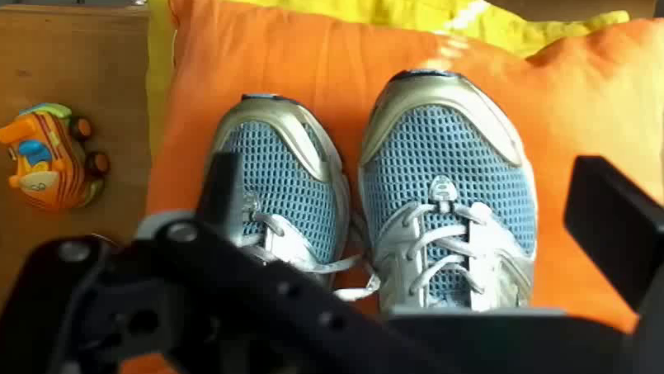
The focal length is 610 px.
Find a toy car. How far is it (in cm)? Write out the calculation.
Position in the image: (61, 172)
Opposite edges: (28, 109), (75, 207)
Span in the image = √((75 - 28)² + (207 - 109)²) = 109 px
Physical span ≈ 11.6 cm
Depth = focal length · physical span / span in the image = 610 · 11.6 / 109 = 64.9 cm
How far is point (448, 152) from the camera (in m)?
0.331
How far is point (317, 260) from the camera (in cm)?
35.7
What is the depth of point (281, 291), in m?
0.091
